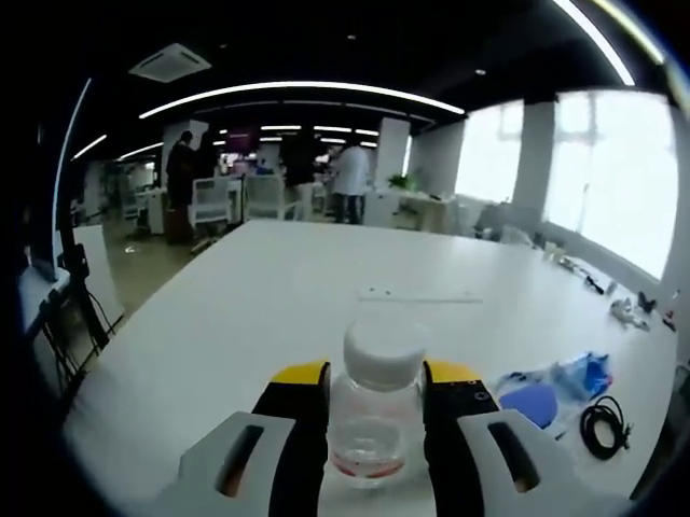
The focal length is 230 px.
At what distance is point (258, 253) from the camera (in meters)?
0.582

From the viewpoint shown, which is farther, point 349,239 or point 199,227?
point 199,227

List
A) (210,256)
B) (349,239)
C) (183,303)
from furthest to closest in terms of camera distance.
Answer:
1. (349,239)
2. (210,256)
3. (183,303)

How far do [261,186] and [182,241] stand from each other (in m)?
1.758

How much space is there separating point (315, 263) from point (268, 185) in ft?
6.804

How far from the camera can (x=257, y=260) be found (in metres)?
0.543

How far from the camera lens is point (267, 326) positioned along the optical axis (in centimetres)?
32.3

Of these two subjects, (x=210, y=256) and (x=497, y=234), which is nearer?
(x=210, y=256)

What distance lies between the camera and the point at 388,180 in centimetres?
351.6

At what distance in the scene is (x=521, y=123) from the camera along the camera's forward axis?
2.252 metres

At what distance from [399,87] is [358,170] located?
7.523ft

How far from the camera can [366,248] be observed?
2.369 feet

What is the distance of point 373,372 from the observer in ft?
0.247

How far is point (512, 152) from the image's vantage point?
2.563 m

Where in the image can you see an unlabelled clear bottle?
(376, 415)

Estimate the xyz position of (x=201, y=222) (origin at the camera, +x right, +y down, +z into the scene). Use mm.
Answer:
(-1864, -484, 2034)

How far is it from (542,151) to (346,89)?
374.3cm

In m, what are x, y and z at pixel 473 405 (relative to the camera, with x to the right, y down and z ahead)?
(0.038, 0.050, 0.064)
